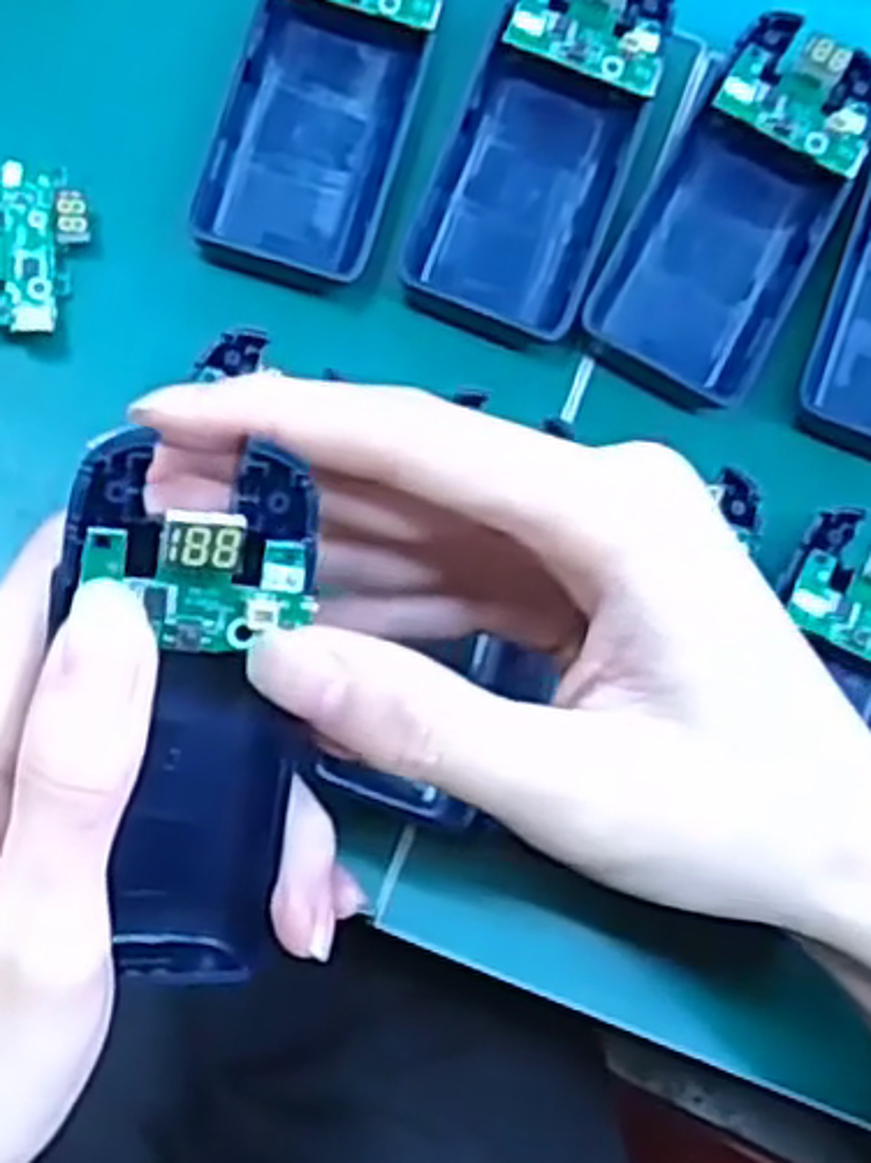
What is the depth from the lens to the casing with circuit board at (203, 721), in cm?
24.2
